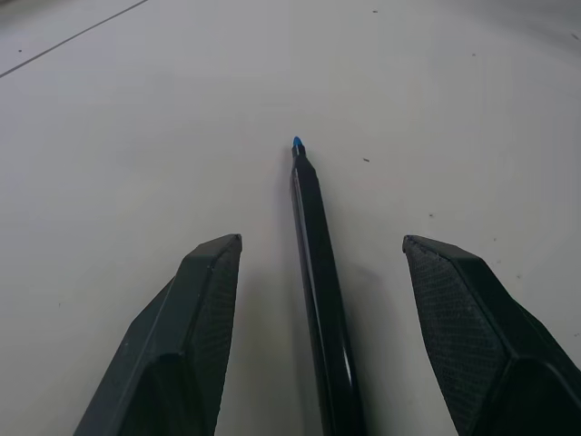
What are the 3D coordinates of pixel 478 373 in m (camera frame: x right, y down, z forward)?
(0.034, 0.028, 0.064)

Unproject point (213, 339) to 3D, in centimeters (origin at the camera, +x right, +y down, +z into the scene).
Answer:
(-1.6, 2.5, 7.5)

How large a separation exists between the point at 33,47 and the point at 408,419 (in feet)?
0.675

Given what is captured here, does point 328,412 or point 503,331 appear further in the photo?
point 328,412

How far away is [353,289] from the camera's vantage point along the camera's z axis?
0.360 ft

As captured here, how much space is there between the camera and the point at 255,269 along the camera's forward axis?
0.110 meters

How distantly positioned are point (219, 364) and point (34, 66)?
0.154 m

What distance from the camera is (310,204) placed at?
0.117m

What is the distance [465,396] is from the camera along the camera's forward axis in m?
0.068

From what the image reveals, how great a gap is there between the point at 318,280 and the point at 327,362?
22 millimetres

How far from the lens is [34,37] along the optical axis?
16.3 cm

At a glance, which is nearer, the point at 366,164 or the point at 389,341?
the point at 389,341

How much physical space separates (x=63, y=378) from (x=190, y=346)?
0.049 m

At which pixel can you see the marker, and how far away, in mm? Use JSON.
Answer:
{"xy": [320, 299], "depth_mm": 99}

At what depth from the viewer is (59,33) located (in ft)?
0.548

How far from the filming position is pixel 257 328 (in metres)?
0.100

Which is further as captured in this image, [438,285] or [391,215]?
[391,215]

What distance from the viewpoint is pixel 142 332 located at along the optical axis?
2.49 inches
